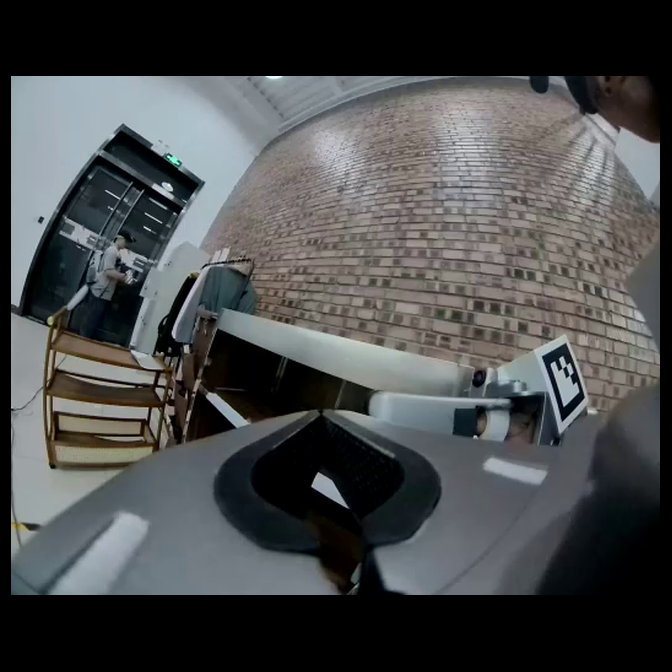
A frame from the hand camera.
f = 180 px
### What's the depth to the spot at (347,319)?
~97.0 cm.

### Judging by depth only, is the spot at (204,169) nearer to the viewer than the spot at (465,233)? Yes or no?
No.

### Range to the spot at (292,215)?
~145.3 cm.

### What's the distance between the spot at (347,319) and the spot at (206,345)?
~68.2 cm.

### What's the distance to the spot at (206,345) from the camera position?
~65.4 cm.

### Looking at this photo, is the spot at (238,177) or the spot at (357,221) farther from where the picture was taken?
The spot at (238,177).

